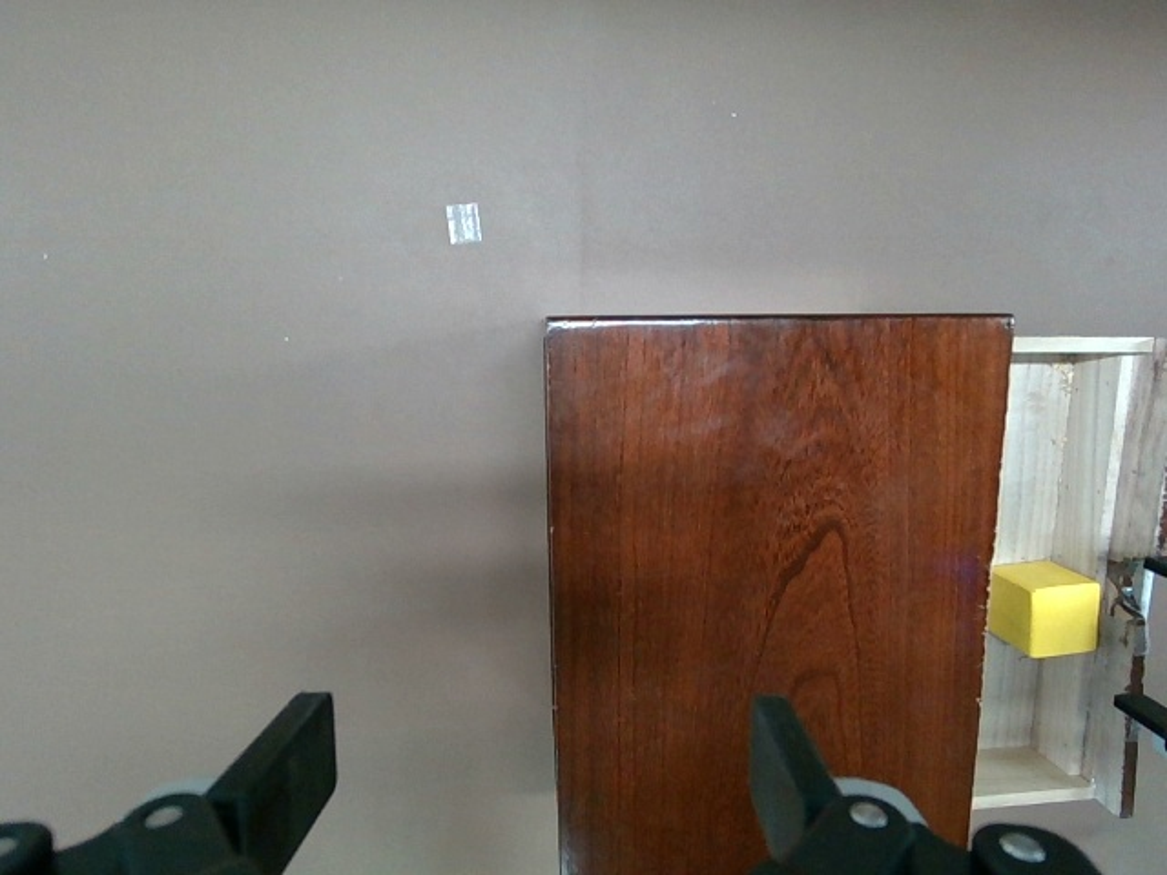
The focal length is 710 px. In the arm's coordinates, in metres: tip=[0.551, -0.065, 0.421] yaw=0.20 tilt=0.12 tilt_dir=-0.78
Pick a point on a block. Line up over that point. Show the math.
Block: at (1043, 606)
Spot straight below the gripper: (540, 423)
Gap right in the picture: about 0.330 m
Gap up in the picture: about -0.106 m
Picture right, in the arm's axes = (cos(yaw), sin(yaw)) = (cos(0.20), sin(0.20)) = (0.980, 0.199)
Picture up, in the arm's axes = (-sin(yaw), cos(yaw)) = (-0.199, 0.980)
Move = gap right * picture right + gap up * picture up = 0.330 * (0.980, 0.199) + (-0.106) * (-0.199, 0.980) = (0.344, -0.038) m
Goal = tip + move = (0.551, -0.065) + (0.344, -0.038) = (0.895, -0.103) m
Distance to move = sqrt(0.344^2 + (-0.038)^2) = 0.346 m
Already lined up (within 0.02 m)? 0.346 >= 0.02, so no
